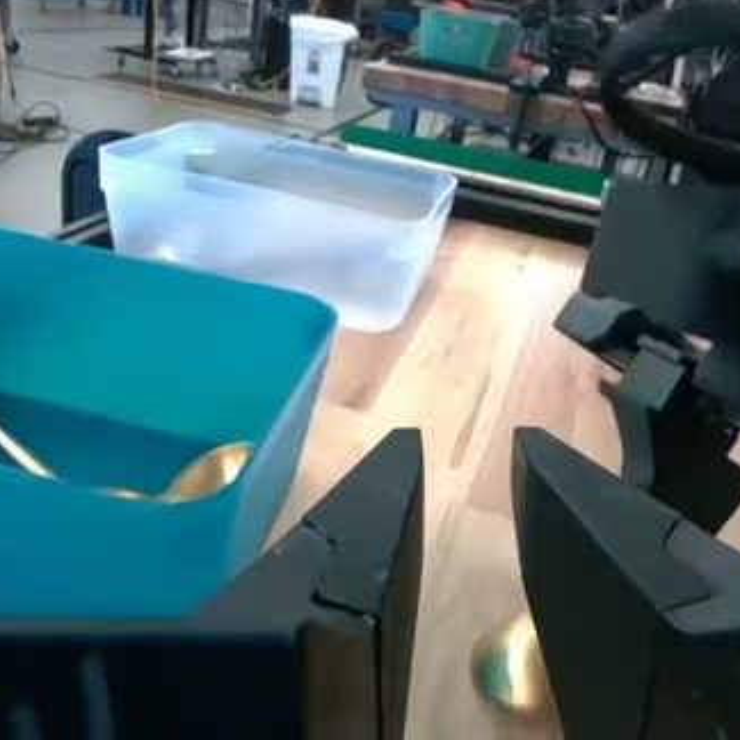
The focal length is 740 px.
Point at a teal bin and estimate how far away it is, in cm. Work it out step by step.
Pixel: (469, 39)
Opposite edges: (421, 32), (516, 44)
Apparent size = sqrt((516 - 421)**2 + (44 - 32)**2) = 96 px
Actual size ~ 23.0 cm
Depth = focal length * actual size / apparent size = 740 * 23.0 / 96 = 177.3 cm
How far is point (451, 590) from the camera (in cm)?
24.2
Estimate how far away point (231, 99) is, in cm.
494.0
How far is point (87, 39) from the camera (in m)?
5.336
